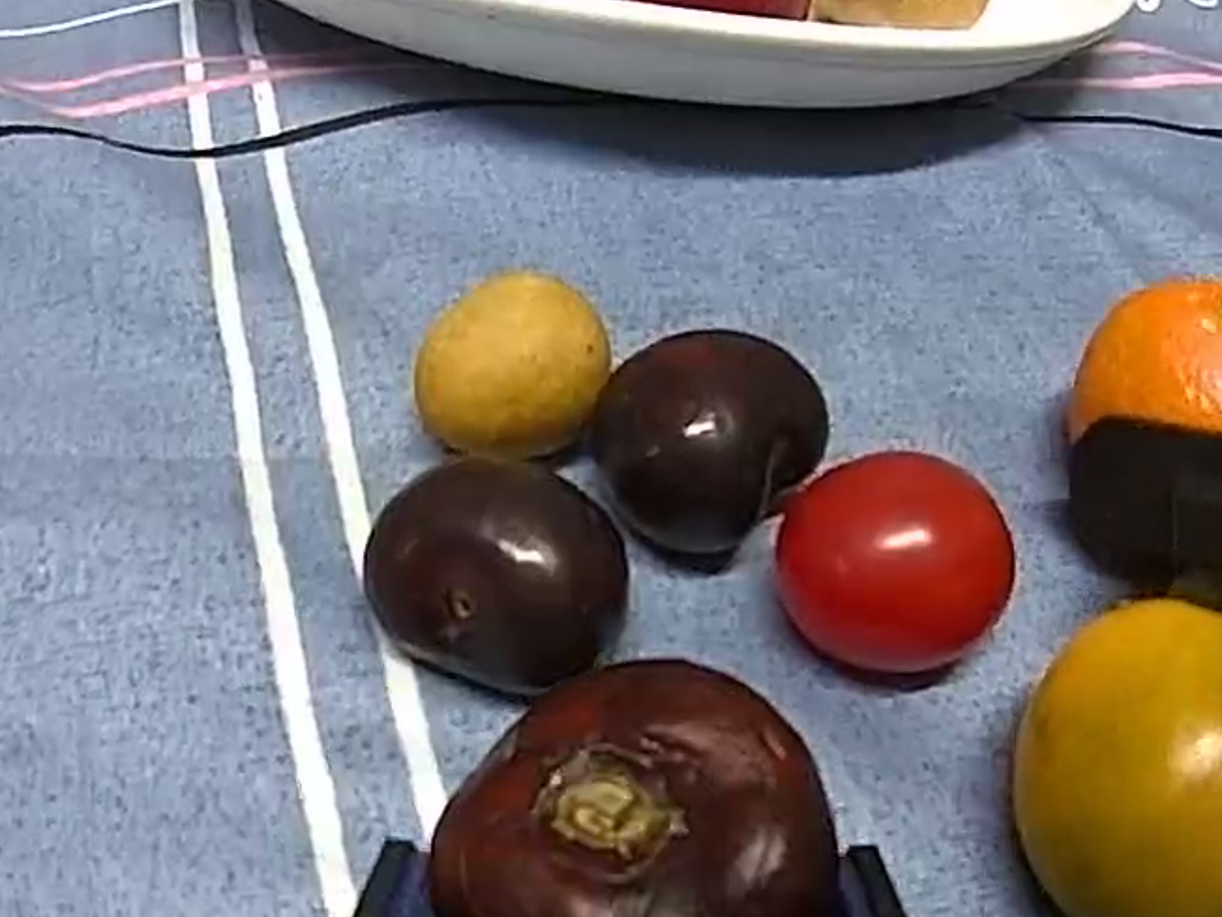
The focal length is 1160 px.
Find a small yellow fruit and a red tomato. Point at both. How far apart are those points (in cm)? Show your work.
Small yellow fruit: pixel (514, 366), depth ≈ 15.1 cm
Red tomato: pixel (893, 563), depth ≈ 13.6 cm
Offset in the image plane ≈ 5.4 cm
Depth offset = 15.1 − 13.6 = 1.5 cm
Straight-line distance = √(offset in the image plane² + depth offset²) = √(5.4² + 1.5²) = 5.6 cm
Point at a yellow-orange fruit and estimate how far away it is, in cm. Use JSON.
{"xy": [1170, 779], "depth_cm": 10.8}
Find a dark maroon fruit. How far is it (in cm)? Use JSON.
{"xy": [636, 844], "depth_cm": 11.1}
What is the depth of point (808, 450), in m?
0.151
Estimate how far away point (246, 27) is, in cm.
22.4
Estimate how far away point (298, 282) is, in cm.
17.9
